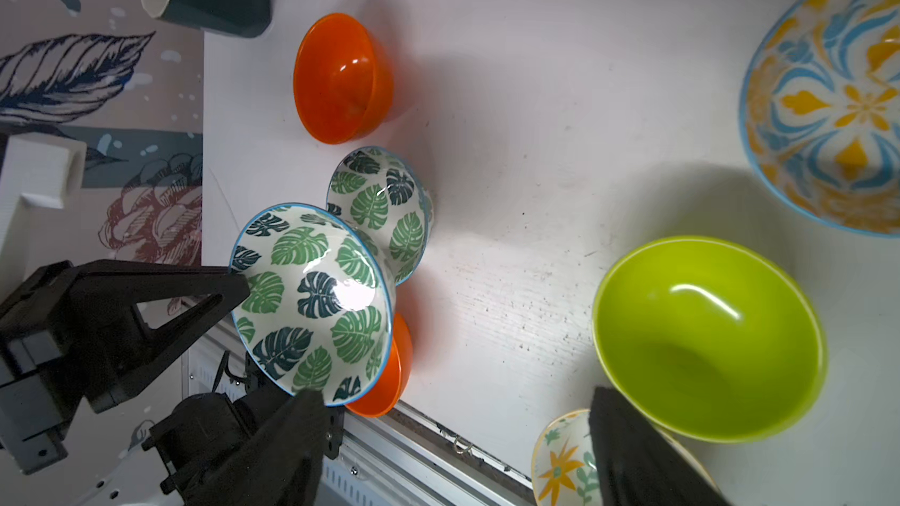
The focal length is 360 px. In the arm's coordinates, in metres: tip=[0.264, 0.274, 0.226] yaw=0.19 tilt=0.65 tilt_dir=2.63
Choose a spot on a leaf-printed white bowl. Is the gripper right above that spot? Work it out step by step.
Leaf-printed white bowl: pixel (379, 197)
Spot straight below the gripper: (594, 259)
Error right in the image ≈ -0.148 m
Error up in the image ≈ 0.044 m
Image right, in the arm's axes = (cos(yaw), sin(yaw)) = (cos(0.19), sin(0.19)) = (0.982, 0.189)
Image up, in the arm's axes = (-sin(yaw), cos(yaw)) = (-0.189, 0.982)
Move = error right × image right + error up × image up = -0.148 × (0.982, 0.189) + 0.044 × (-0.189, 0.982) = (-0.154, 0.015) m
Goal = tip + move = (0.264, 0.274) + (-0.154, 0.015) = (0.110, 0.289) m
Distance to move = √((-0.154)² + 0.015²) = 0.155 m
Lined up (within 0.02 m)? 0.155 ≥ 0.02, so no
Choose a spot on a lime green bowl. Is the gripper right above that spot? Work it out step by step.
Lime green bowl: pixel (708, 335)
Spot straight below the gripper: (594, 259)
Error right in the image ≈ 0.074 m
Error up in the image ≈ -0.039 m
Image right, in the arm's axes = (cos(yaw), sin(yaw)) = (cos(0.19), sin(0.19)) = (0.982, 0.189)
Image up, in the arm's axes = (-sin(yaw), cos(yaw)) = (-0.189, 0.982)
Move = error right × image right + error up × image up = 0.074 × (0.982, 0.189) + (-0.039) × (-0.189, 0.982) = (0.080, -0.024) m
Goal = tip + move = (0.264, 0.274) + (0.080, -0.024) = (0.344, 0.250) m
Distance to move = √(0.080² + (-0.024)²) = 0.084 m
Lined up (within 0.02 m)? 0.084 ≥ 0.02, so no
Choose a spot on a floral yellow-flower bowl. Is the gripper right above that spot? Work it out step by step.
Floral yellow-flower bowl: pixel (854, 84)
Spot straight below the gripper: (594, 259)
Error right in the image ≈ 0.137 m
Error up in the image ≈ 0.108 m
Image right, in the arm's axes = (cos(yaw), sin(yaw)) = (cos(0.19), sin(0.19)) = (0.982, 0.189)
Image up, in the arm's axes = (-sin(yaw), cos(yaw)) = (-0.189, 0.982)
Move = error right × image right + error up × image up = 0.137 × (0.982, 0.189) + 0.108 × (-0.189, 0.982) = (0.114, 0.132) m
Goal = tip + move = (0.264, 0.274) + (0.114, 0.132) = (0.378, 0.406) m
Distance to move = √(0.114² + 0.132²) = 0.174 m
Lined up (within 0.02 m)? 0.174 ≥ 0.02, so no
